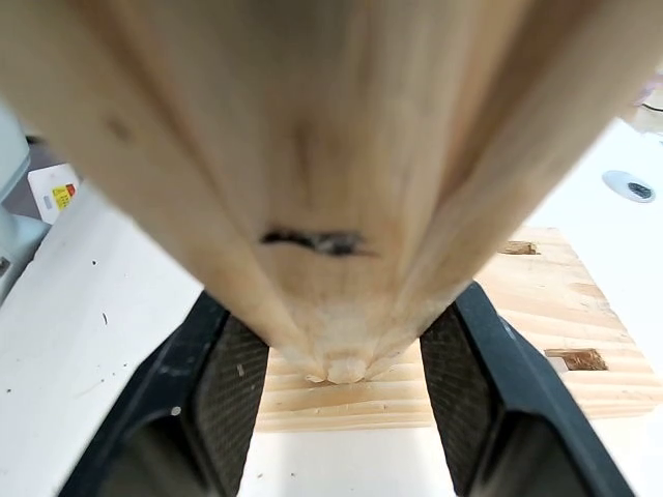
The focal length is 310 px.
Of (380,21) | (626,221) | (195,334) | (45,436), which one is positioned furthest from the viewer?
(626,221)

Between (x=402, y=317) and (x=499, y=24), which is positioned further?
(x=402, y=317)

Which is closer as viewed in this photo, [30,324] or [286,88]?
[286,88]

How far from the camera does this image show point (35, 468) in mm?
147

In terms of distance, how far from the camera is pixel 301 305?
2.35 inches

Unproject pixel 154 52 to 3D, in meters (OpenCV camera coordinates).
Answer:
(-0.019, -0.021, 0.032)

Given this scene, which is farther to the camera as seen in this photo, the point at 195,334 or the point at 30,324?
the point at 30,324

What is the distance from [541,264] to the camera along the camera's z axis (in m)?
0.195

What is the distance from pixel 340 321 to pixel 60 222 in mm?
297

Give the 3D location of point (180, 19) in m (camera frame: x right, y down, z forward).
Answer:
(-0.016, -0.023, 0.031)

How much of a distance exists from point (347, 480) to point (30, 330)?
206 millimetres

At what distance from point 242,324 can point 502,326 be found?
0.174ft

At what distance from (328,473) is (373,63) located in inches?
5.87

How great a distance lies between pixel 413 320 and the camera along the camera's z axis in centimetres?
6.7

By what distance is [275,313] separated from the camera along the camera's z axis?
6.3 centimetres

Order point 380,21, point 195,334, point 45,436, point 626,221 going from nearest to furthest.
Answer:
point 380,21
point 195,334
point 45,436
point 626,221

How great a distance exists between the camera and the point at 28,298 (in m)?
0.205

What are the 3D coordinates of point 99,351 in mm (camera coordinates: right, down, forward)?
(-140, 56, 185)

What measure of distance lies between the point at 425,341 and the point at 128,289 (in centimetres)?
21.2

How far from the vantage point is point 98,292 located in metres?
0.211

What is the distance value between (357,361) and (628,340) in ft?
0.580

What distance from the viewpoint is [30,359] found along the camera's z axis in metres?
0.179

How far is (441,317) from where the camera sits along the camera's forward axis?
0.069 m
